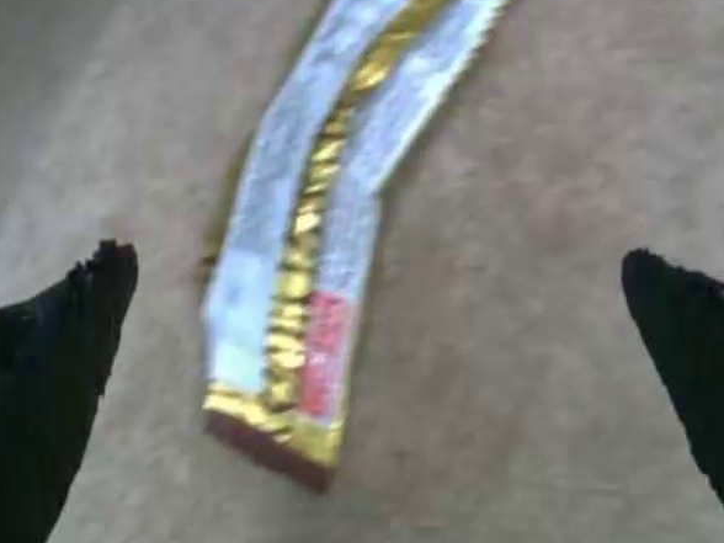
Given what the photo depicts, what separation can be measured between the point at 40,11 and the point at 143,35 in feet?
0.213

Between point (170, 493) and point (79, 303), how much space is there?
5.38 inches

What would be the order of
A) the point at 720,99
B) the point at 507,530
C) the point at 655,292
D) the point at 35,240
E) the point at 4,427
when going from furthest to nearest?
1. the point at 35,240
2. the point at 720,99
3. the point at 507,530
4. the point at 655,292
5. the point at 4,427

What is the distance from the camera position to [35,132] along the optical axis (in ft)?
0.912

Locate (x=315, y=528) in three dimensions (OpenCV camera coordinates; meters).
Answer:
(-0.016, 0.067, 0.208)

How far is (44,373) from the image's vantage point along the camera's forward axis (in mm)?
86

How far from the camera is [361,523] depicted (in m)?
0.206

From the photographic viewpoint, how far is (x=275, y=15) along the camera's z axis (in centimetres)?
27.2

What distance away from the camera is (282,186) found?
215mm

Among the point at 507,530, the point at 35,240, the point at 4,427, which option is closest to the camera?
the point at 4,427

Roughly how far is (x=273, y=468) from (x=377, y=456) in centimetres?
3.7

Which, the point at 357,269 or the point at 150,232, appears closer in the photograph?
the point at 357,269

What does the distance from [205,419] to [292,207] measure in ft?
0.231

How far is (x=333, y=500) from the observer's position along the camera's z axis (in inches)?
8.25

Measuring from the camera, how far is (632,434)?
200 millimetres

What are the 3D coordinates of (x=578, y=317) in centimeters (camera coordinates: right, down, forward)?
(7.5, 1.2, 21.4)

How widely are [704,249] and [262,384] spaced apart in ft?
0.521

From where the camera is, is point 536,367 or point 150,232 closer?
point 536,367

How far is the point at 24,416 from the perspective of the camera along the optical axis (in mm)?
81

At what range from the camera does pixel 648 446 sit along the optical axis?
19.8 centimetres

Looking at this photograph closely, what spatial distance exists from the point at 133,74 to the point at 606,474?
0.773ft

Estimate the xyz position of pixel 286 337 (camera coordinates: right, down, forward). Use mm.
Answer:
(-27, 18, 211)

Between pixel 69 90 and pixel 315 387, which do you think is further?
pixel 69 90
